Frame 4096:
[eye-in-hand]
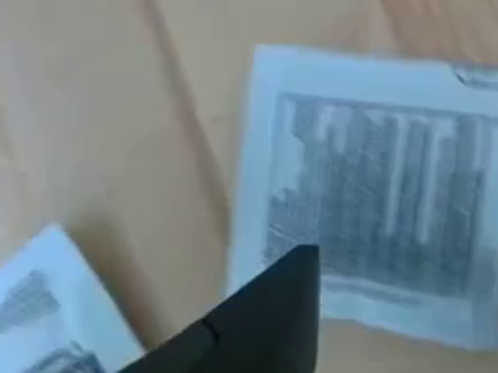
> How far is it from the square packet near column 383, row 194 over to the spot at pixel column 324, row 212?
0.5in
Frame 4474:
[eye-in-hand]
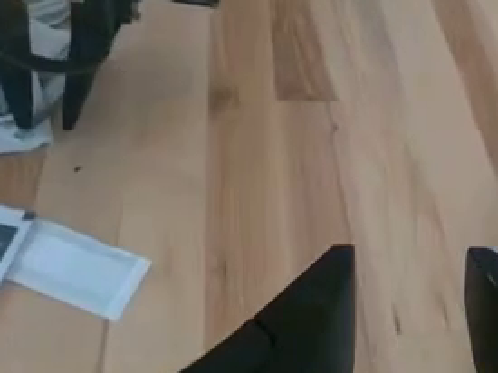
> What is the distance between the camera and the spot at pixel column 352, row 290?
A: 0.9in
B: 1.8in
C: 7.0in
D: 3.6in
D
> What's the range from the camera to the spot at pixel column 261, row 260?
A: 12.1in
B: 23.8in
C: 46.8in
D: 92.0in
A
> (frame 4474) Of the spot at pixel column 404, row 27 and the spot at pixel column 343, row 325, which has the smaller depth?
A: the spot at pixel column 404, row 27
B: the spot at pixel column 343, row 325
B
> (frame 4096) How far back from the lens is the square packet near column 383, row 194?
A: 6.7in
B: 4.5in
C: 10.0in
B
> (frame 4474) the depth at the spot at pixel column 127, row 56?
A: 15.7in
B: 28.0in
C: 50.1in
A
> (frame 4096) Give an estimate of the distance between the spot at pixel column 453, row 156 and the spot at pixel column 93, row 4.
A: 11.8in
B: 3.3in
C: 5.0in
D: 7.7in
B
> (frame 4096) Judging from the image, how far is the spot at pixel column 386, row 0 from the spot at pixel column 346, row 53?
0.5in
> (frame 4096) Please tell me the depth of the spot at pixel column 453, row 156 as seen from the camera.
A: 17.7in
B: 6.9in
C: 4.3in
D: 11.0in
C
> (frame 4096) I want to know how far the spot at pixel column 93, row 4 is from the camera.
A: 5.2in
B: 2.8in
A
